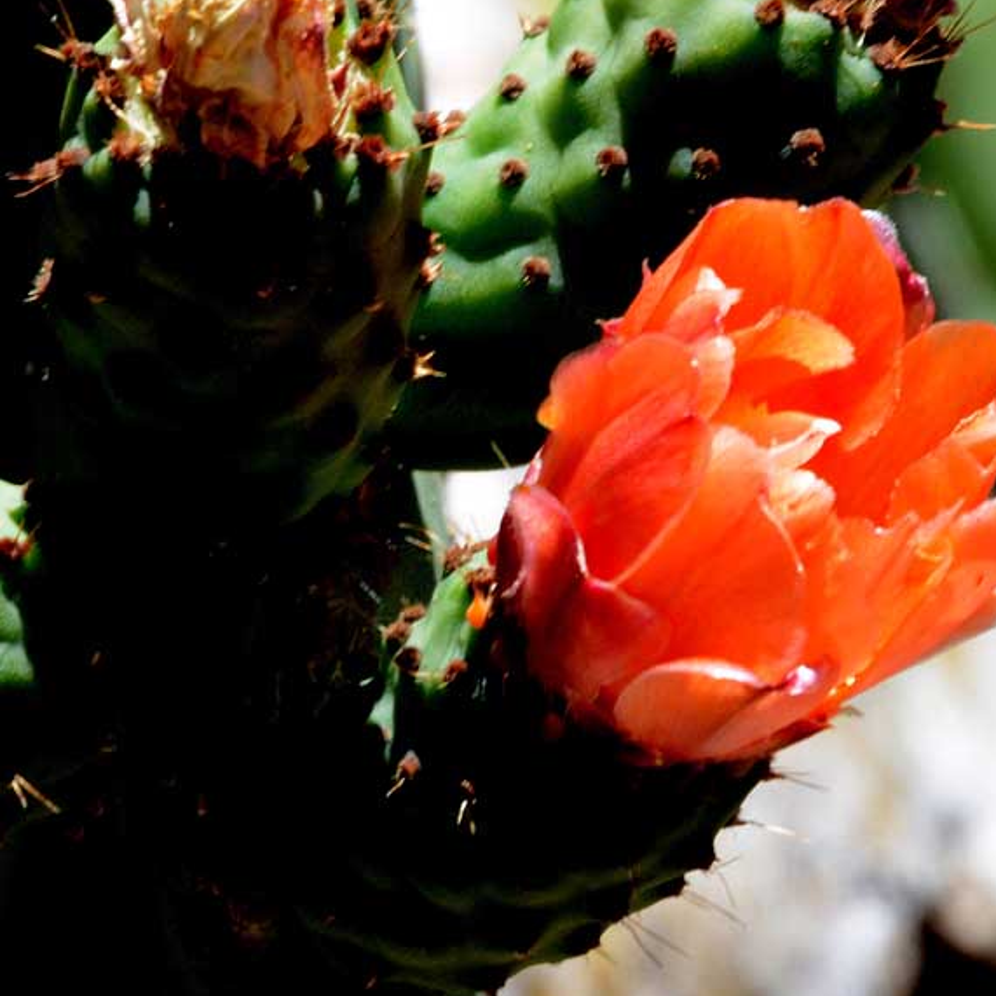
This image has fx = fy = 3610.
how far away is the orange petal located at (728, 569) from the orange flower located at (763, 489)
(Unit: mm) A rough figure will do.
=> about 8 millimetres
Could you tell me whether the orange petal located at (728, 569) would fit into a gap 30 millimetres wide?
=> yes
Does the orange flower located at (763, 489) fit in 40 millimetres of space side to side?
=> no
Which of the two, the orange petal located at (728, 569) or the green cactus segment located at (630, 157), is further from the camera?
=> the green cactus segment
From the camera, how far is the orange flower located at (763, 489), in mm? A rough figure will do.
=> about 331 millimetres
